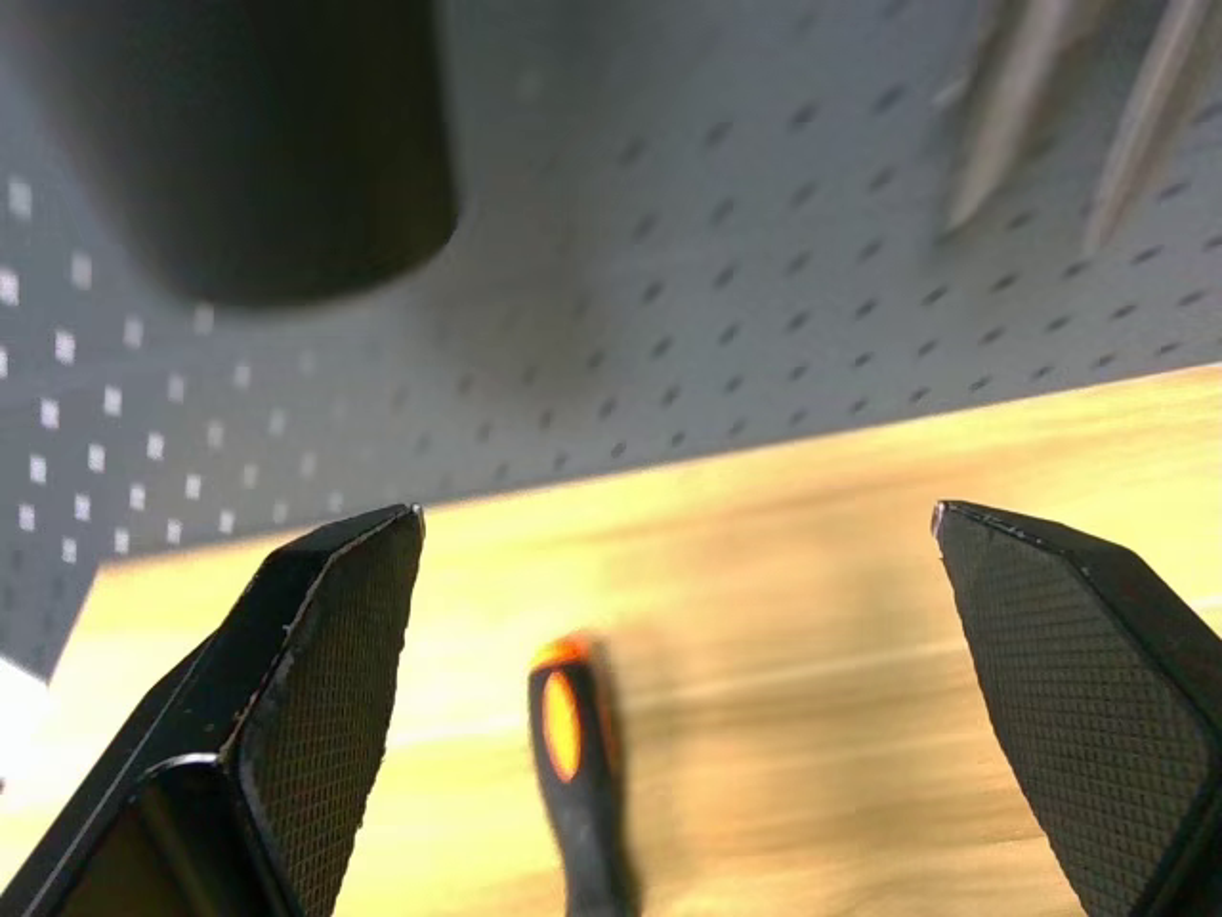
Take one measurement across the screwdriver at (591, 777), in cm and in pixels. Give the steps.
Actual size ≈ 2.7 cm
Endpoints: (541, 785), (623, 772)
Size in pixels = √((623 − 541)² + (785 − 772)²) = 83 px
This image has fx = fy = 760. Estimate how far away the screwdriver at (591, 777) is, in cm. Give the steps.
Depth = focal length × actual size ÷ size in pixels = 760 × 2.7 ÷ 83 = 24.7 cm
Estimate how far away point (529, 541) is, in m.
0.304
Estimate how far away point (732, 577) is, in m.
0.281
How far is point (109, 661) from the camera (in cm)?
30.3
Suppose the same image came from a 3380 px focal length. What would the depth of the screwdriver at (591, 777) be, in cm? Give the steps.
Depth = focal length × actual size ÷ size in pixels = 3380 × 2.7 ÷ 83 = 110.0 cm
